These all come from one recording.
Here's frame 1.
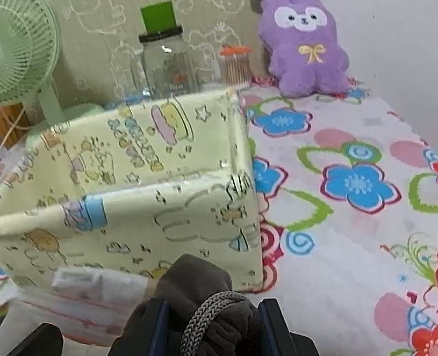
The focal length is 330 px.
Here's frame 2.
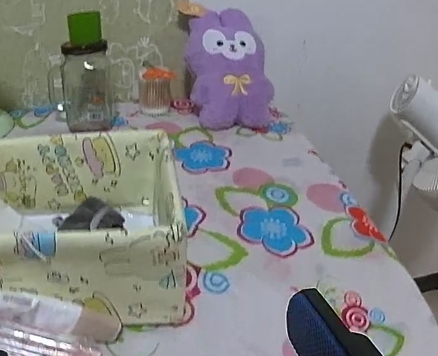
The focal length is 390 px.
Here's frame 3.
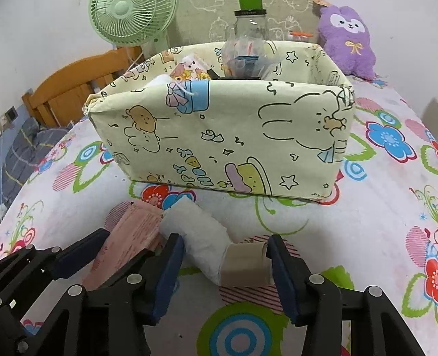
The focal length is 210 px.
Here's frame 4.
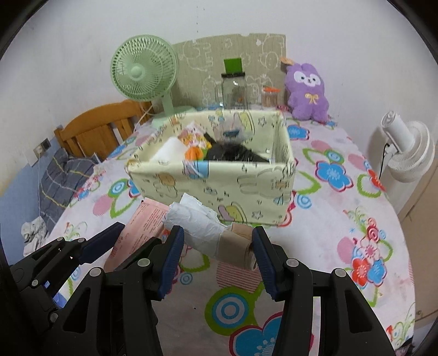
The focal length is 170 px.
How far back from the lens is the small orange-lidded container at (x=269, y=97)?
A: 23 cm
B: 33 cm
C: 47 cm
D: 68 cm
C
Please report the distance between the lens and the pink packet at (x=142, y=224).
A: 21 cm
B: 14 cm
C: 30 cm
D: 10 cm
B
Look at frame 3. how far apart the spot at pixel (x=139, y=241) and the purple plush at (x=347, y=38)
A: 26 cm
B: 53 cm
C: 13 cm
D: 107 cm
B
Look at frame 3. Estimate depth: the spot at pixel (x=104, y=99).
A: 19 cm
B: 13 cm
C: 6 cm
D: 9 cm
B
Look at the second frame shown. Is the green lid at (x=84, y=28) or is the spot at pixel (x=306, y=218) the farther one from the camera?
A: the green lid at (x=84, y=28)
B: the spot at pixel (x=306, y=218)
A
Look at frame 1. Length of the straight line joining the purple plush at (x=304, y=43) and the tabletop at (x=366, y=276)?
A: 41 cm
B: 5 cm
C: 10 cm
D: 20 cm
A
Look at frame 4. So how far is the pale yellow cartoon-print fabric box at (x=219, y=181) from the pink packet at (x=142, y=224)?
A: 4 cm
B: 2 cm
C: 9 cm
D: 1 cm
C
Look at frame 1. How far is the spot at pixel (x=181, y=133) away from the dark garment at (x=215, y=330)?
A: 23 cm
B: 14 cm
A
